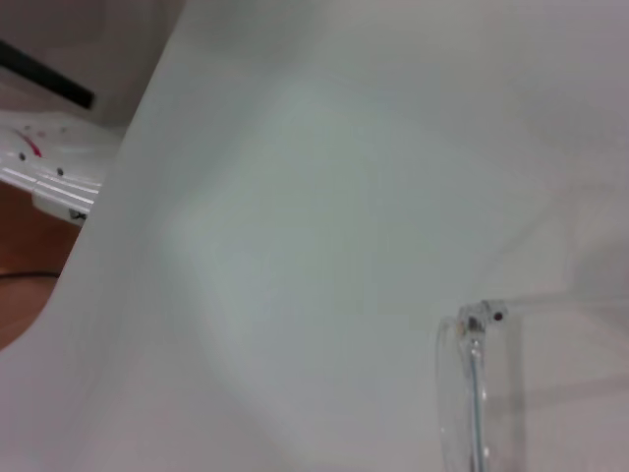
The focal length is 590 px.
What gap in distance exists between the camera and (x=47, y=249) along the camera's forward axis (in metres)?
1.06

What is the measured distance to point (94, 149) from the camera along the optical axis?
2.443 ft

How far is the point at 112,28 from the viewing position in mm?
626

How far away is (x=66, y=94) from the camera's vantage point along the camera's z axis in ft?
2.18

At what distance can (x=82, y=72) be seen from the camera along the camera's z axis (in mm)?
651

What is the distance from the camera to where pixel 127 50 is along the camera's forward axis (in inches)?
25.51
